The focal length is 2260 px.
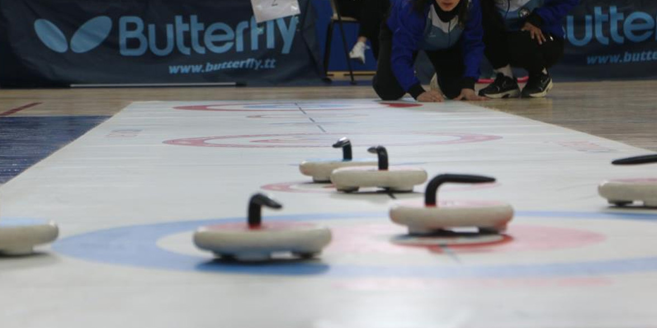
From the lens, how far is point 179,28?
19.2 metres

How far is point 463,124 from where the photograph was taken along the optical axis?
9.24 m

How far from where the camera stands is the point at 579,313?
8.30ft

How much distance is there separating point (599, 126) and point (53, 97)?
7023 millimetres

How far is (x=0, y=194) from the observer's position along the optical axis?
486cm

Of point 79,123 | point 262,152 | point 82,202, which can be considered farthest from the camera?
point 79,123

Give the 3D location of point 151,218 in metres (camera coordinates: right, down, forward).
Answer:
(-0.32, 0.10, 4.09)

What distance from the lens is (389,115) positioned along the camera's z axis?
10594 millimetres

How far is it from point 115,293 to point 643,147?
4550mm

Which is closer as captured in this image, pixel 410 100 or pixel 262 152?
pixel 262 152

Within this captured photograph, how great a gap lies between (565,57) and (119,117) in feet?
32.0

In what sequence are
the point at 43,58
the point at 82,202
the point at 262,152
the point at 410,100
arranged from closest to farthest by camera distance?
1. the point at 82,202
2. the point at 262,152
3. the point at 410,100
4. the point at 43,58

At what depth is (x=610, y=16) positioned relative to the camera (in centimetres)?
1985

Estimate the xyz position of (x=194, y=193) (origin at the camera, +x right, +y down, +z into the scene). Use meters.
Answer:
(-0.29, 0.06, 4.87)

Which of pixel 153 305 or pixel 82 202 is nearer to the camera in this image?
pixel 153 305

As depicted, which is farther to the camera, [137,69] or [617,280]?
[137,69]

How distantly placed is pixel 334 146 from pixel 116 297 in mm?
2279

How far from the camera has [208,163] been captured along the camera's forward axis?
6245mm

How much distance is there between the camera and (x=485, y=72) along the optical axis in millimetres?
19815

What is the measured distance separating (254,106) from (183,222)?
8.74 m

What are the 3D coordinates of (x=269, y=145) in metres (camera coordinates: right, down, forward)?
(-0.19, -0.06, 7.42)

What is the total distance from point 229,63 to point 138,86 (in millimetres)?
840

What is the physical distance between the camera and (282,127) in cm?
916
